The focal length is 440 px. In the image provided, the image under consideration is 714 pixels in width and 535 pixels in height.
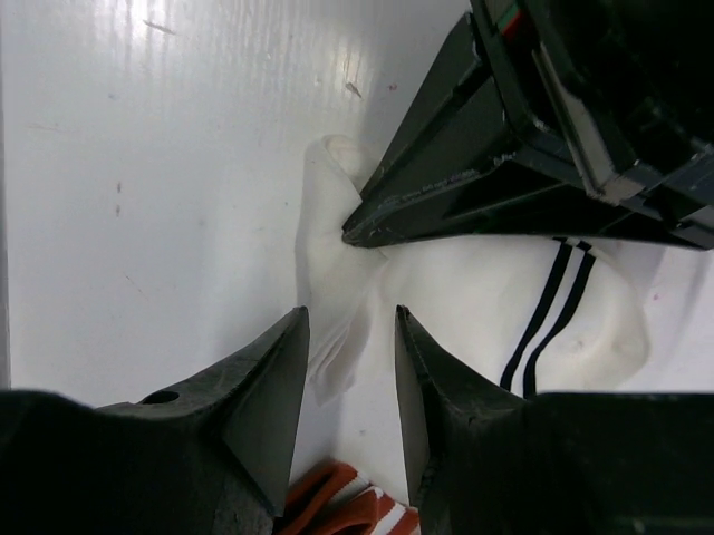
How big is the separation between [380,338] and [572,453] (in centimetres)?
16.0

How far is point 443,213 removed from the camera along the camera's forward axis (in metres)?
0.143

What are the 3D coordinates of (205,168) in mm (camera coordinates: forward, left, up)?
(154, 56, 34)

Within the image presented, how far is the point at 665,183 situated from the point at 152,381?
17.7 centimetres

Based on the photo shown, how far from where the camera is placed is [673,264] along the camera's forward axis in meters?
0.221

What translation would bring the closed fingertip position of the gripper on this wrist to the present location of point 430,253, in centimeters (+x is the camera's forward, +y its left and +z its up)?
(3.6, -3.2, 2.3)

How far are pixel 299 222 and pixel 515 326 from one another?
4.44 inches

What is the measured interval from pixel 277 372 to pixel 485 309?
123 millimetres

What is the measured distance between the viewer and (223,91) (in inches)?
5.86

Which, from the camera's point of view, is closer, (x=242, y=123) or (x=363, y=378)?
(x=242, y=123)

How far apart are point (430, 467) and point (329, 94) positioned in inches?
5.16

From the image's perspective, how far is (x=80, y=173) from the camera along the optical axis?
0.474ft

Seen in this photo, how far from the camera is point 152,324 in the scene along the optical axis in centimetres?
16.4

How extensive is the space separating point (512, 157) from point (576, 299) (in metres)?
0.137

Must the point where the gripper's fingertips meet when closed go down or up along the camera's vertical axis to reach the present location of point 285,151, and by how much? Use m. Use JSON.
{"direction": "up", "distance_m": 0.060}

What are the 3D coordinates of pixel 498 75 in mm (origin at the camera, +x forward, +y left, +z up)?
(101, -31, 44)

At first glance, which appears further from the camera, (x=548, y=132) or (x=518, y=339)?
(x=518, y=339)

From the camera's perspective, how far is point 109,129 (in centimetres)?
14.3

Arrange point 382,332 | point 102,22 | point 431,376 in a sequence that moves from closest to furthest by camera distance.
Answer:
point 431,376
point 102,22
point 382,332

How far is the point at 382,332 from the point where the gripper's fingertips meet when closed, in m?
0.043

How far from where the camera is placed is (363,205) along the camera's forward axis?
0.153m

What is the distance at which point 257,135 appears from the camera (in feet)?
0.510

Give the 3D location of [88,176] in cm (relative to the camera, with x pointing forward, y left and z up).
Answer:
(14.5, 9.3, 3.0)

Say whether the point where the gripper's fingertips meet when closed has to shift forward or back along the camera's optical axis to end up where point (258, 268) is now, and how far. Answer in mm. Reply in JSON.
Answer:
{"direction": "forward", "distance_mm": 19}

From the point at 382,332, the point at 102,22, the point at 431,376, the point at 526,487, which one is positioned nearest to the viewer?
the point at 526,487

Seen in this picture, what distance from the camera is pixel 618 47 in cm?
8.6

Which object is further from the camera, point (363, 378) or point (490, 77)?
point (363, 378)
